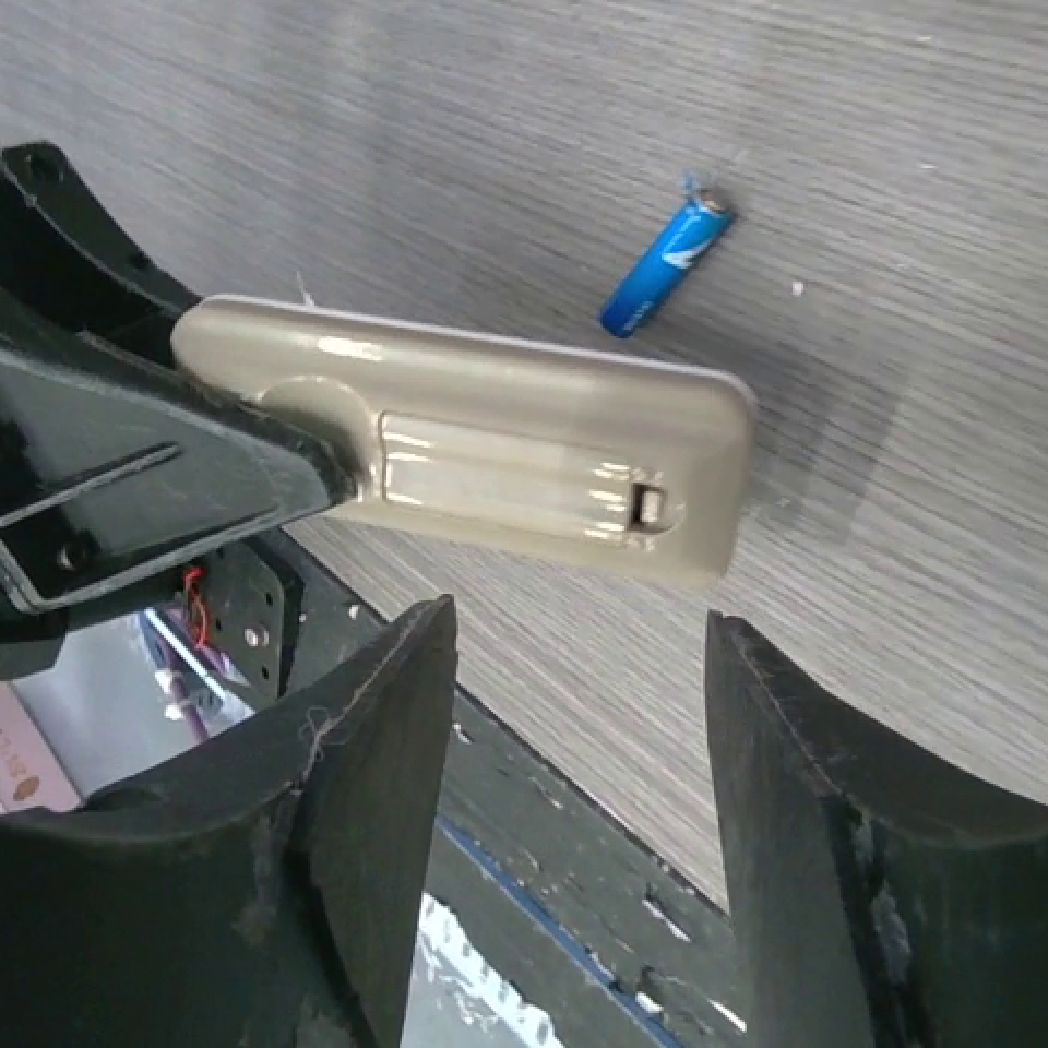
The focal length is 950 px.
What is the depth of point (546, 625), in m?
0.296
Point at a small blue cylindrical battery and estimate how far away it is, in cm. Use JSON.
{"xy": [701, 219], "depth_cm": 21.2}
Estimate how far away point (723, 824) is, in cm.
12.8
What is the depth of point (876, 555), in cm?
21.4
